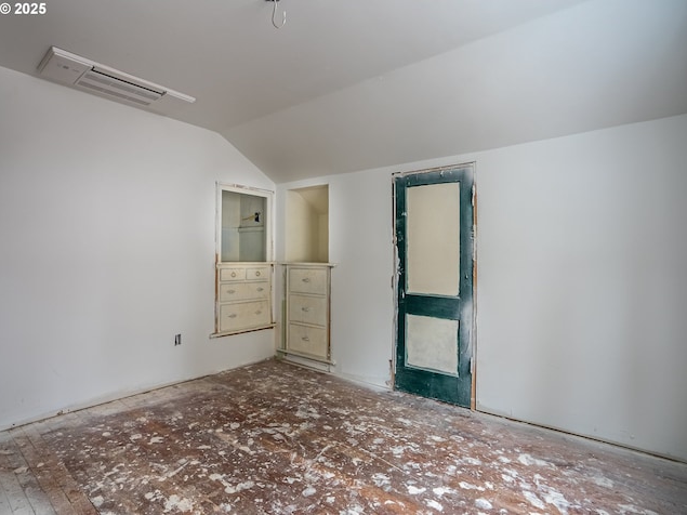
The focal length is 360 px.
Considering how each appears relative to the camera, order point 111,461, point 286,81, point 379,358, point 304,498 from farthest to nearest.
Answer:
point 379,358
point 286,81
point 111,461
point 304,498

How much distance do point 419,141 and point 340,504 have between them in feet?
8.79

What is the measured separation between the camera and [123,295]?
3.18 meters

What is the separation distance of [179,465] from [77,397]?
142cm

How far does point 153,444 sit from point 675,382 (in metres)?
3.36

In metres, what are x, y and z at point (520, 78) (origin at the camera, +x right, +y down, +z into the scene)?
(1.16, -1.17, 2.32)

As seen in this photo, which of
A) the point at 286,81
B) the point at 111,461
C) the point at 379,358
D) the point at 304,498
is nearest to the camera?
the point at 304,498

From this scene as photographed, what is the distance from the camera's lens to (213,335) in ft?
12.6

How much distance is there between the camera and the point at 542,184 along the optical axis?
267 centimetres

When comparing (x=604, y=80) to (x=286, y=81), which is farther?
(x=286, y=81)

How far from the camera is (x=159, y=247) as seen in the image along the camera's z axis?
11.3 feet

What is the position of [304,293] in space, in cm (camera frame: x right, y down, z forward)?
(-46, 43, 419)

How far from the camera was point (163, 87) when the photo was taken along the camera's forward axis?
2.84m

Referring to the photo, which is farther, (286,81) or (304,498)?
(286,81)

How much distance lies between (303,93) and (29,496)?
310 cm

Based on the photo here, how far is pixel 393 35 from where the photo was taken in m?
2.14

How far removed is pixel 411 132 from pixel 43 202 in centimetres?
297

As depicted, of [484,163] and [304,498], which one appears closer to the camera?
[304,498]

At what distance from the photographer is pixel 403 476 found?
6.61 ft

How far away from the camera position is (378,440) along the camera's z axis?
2.42 m

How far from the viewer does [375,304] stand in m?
3.58

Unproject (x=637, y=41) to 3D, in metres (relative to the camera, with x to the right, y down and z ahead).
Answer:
(1.60, -1.17, 1.94)

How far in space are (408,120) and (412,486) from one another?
8.43 ft
